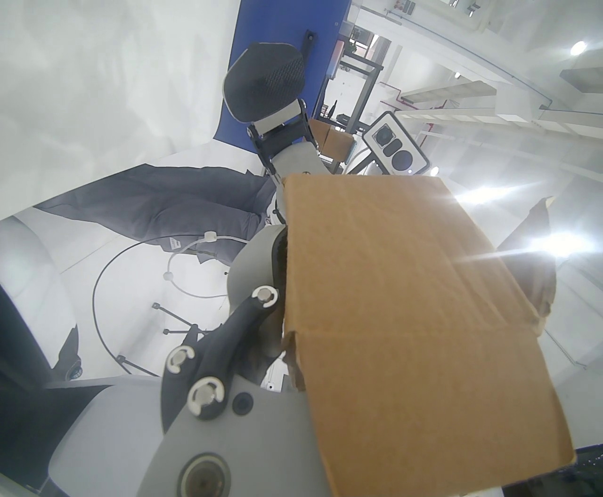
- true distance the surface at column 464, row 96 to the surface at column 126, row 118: 7.71 m
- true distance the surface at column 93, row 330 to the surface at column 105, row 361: 0.35 m
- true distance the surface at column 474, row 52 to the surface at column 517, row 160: 2.41 m
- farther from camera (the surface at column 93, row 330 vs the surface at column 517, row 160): the surface at column 517, row 160
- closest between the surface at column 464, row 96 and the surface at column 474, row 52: the surface at column 474, row 52
